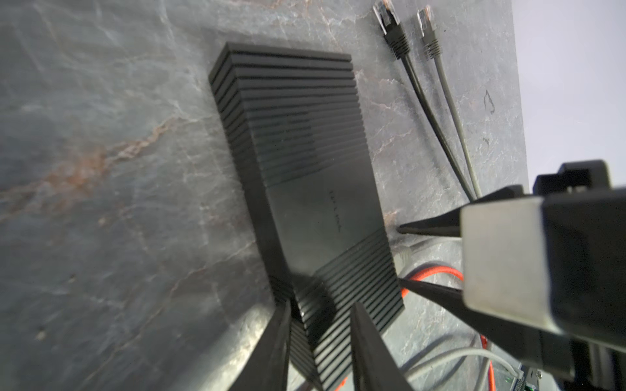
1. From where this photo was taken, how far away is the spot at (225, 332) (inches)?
roughly 3.8 inches
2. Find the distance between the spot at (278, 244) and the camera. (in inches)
roughly 3.5 inches
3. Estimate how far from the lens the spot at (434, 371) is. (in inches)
roughly 7.9 inches
